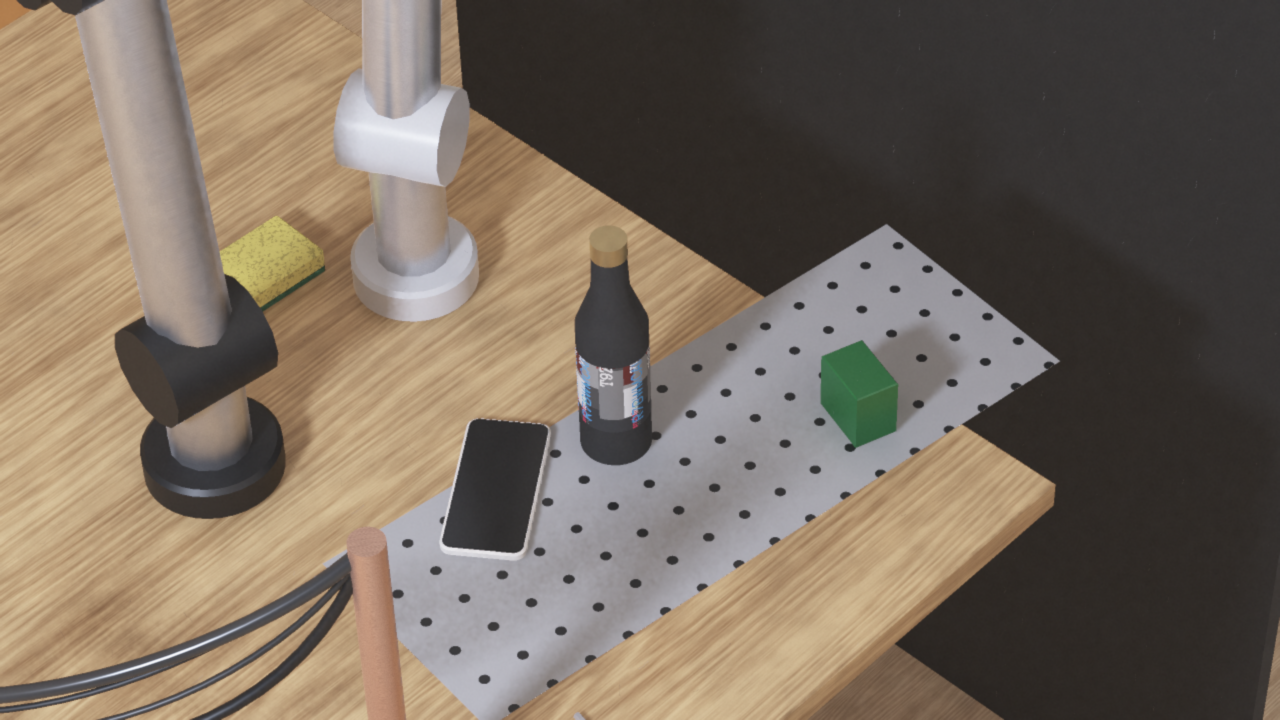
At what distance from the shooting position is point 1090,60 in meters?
3.181

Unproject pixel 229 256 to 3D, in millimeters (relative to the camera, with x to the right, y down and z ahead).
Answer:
(-355, -89, 3100)

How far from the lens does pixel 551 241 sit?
3141mm

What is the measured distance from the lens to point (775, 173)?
11.916 ft

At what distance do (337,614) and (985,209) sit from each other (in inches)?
43.43

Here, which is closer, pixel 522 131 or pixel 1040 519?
pixel 1040 519

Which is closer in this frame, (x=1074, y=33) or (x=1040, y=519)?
(x=1074, y=33)

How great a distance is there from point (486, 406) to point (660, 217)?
863 millimetres

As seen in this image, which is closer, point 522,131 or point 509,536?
point 509,536

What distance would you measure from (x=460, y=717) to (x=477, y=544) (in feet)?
0.558

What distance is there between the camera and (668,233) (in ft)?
12.596

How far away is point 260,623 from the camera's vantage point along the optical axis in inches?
98.39

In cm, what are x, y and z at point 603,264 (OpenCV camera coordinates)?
(-2.9, -7.5, 281.0)

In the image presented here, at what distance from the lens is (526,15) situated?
3803 mm

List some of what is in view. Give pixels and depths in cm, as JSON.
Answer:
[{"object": "sponge", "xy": [272, 261], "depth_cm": 309.4}, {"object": "block", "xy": [859, 393], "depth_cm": 292.5}]

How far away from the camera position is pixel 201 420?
287.1 cm

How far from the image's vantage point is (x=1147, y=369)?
336.9 cm

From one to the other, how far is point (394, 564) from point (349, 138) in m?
0.356
